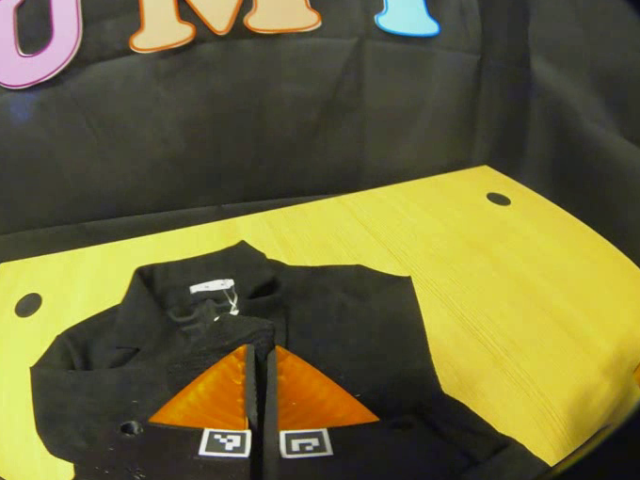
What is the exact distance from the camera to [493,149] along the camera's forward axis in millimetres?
599

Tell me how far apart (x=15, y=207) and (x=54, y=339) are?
423mm

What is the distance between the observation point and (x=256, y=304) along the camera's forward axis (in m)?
0.278

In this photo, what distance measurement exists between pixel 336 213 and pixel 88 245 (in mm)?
508

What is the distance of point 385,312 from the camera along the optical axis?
0.280 m

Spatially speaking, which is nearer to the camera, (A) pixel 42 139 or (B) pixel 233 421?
(B) pixel 233 421

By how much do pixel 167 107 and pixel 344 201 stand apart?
35.6 cm

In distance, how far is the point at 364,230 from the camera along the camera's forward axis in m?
0.426

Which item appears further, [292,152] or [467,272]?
[292,152]

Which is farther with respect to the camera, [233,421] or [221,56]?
[221,56]

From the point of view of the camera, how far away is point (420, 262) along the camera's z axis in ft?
1.192

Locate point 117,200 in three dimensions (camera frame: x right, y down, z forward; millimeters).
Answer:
(-385, -81, 470)

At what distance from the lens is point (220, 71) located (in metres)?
0.400

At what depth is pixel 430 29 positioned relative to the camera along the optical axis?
17.29 inches

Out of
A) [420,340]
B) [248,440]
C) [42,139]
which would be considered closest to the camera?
[248,440]

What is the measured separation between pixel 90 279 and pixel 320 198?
0.451 meters

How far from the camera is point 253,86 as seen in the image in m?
0.436

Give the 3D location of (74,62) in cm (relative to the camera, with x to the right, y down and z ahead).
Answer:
(-39.9, -33.8, 28.3)

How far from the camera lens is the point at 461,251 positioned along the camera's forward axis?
37.3cm

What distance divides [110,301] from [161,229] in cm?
28.0

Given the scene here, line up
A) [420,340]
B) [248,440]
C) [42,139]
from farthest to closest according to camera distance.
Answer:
[42,139]
[420,340]
[248,440]

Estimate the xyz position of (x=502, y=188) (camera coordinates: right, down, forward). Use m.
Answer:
(0.387, -0.108, 0.532)

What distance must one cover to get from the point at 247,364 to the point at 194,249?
11.82 inches
